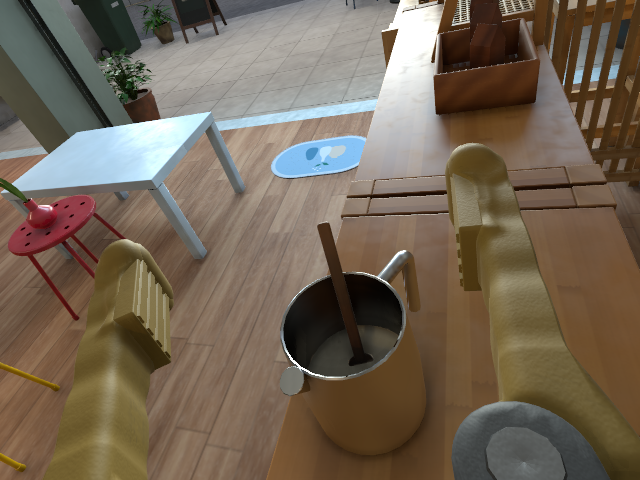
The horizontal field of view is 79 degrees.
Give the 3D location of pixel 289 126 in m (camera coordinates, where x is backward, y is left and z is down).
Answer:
(-2.687, 0.209, -0.780)

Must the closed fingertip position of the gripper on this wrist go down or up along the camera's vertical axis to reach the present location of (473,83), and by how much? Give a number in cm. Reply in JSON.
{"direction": "up", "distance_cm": 20.7}

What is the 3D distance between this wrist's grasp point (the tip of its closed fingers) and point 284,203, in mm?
1915

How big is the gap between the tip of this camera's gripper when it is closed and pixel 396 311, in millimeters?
146

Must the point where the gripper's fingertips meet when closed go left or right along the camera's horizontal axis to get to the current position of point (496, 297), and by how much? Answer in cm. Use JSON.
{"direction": "right", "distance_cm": 4.2}

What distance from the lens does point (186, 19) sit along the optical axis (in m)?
5.310

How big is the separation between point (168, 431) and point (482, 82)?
132.0 cm

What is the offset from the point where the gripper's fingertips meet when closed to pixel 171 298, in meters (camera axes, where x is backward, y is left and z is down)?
(-0.004, 0.046, 0.025)

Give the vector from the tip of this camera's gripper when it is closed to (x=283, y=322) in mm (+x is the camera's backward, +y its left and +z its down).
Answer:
(-106, 15, 55)

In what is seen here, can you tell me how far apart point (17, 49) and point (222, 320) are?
211.8 cm

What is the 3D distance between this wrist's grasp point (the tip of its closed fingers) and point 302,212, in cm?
180.8

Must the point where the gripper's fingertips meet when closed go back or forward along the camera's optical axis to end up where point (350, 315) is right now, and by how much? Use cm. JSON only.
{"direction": "forward", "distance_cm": 12.8}

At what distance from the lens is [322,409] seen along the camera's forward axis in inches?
9.19

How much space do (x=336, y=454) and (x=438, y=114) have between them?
0.475 meters

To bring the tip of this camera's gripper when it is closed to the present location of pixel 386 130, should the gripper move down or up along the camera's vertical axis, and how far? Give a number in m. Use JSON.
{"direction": "up", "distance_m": 0.157}

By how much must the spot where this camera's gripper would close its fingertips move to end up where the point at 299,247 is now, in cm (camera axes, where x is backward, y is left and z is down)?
(-161.8, 8.4, 3.8)

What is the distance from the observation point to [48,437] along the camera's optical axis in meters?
1.366

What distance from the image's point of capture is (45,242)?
1.447m

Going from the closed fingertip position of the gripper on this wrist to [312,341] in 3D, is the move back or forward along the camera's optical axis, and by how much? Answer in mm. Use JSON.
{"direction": "forward", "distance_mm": 153}

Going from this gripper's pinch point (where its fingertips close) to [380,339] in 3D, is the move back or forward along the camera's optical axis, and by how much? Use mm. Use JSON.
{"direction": "forward", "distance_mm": 155}
